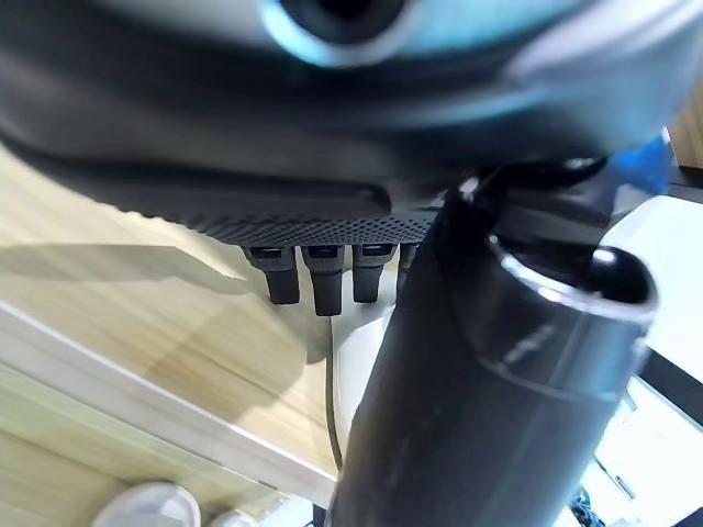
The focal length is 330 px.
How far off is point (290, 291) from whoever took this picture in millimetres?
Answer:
142
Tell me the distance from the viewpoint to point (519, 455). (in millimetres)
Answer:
62
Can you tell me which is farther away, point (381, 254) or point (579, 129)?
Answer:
point (381, 254)
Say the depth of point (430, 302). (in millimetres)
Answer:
63
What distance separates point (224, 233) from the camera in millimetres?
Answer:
85
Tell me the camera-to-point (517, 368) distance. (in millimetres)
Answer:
56
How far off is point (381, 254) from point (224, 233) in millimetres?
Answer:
58
